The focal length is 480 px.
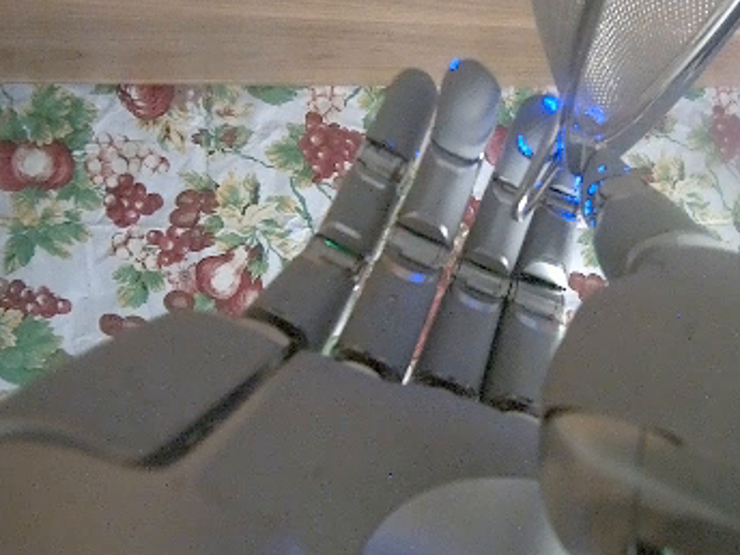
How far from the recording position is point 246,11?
47.6 cm

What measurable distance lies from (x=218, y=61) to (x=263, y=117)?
0.088m

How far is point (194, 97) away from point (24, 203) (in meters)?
0.220

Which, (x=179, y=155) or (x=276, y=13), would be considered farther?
(x=179, y=155)

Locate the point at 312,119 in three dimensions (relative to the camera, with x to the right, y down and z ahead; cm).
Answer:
(-6.3, -18.6, 65.4)

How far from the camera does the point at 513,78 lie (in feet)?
1.955

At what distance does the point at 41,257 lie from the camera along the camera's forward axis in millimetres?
694

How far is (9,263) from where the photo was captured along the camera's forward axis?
27.49 inches

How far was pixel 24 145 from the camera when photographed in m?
0.692

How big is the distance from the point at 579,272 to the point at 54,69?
2.090 ft

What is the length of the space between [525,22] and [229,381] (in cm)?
48.7

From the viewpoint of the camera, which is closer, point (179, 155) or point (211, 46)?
point (211, 46)

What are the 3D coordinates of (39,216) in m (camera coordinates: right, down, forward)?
(-0.365, -0.067, 0.692)

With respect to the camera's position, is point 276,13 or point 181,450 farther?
point 276,13

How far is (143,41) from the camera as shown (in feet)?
1.790

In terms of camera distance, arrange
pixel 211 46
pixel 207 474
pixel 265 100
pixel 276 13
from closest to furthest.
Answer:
pixel 207 474 < pixel 276 13 < pixel 211 46 < pixel 265 100

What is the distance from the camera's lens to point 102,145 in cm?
68.2

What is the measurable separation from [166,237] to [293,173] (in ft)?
0.542

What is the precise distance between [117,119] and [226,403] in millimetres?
689

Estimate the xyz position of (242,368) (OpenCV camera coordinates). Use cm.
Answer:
(-1.7, 1.2, 7.8)

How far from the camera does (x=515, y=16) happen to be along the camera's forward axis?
0.444 meters

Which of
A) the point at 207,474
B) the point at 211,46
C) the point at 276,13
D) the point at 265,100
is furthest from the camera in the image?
the point at 265,100

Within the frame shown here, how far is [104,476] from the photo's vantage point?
6.2cm
